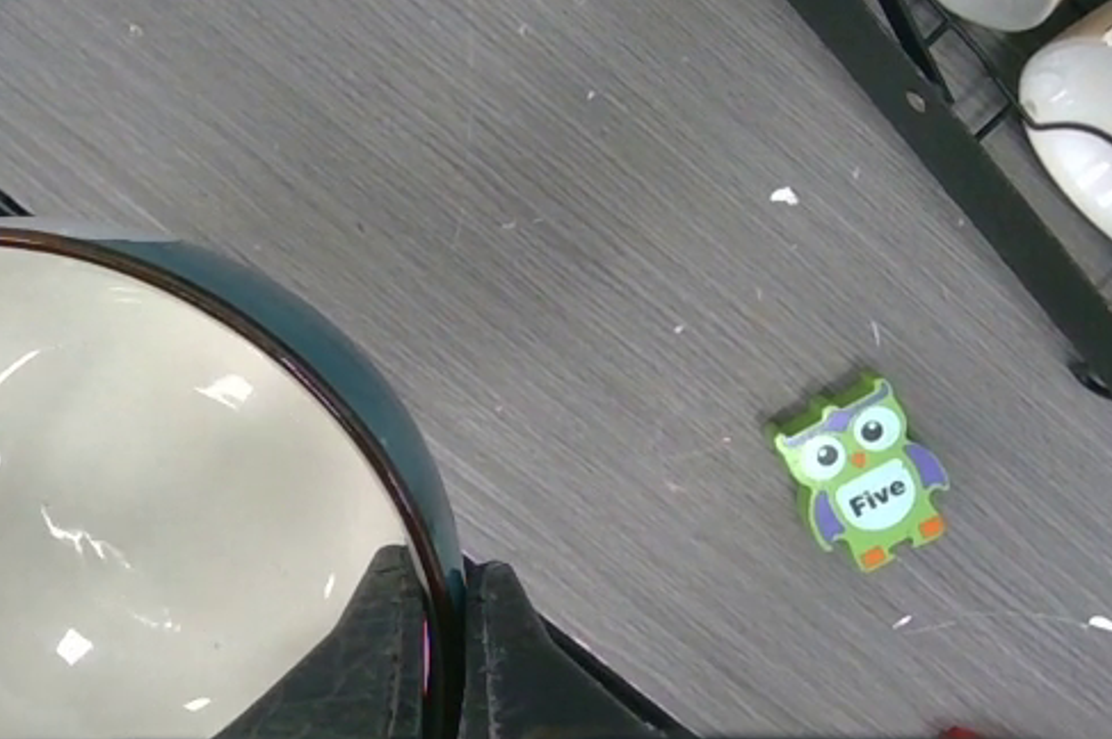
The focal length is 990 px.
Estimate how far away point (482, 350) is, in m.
0.40
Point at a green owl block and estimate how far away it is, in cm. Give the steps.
Pixel: (868, 473)
Endpoints: (824, 398), (899, 544)
Span in the image = √((899 − 824)² + (544 − 398)²) = 164 px
Real span ≈ 6.7 cm
Depth = focal length × real span / span in the image = 990 × 6.7 / 164 = 40.4 cm
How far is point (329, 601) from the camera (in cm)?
15.9
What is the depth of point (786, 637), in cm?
42.1
